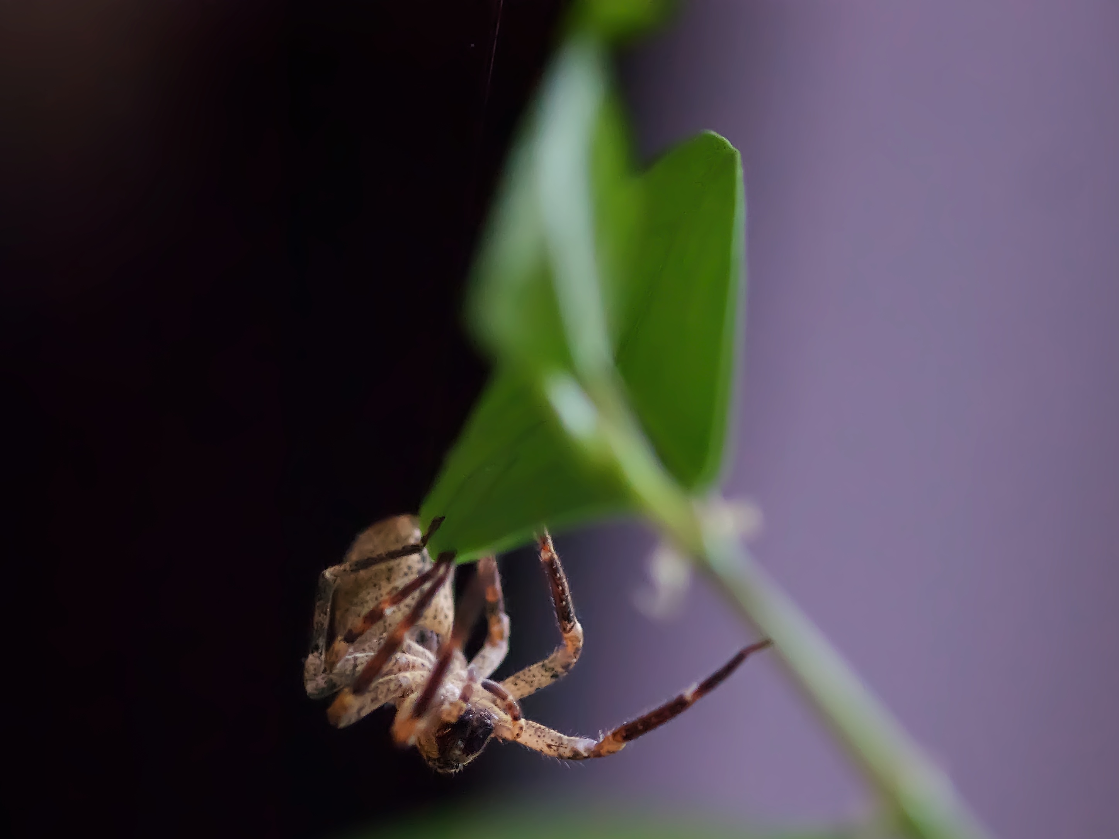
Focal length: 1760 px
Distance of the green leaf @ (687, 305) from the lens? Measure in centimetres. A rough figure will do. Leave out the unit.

8

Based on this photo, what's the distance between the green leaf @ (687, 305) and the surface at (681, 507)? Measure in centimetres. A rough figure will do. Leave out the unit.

1

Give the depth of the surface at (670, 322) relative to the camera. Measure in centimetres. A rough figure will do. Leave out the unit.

8

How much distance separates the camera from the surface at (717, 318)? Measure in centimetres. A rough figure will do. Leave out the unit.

8

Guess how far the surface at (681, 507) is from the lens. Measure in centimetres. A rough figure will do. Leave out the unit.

8

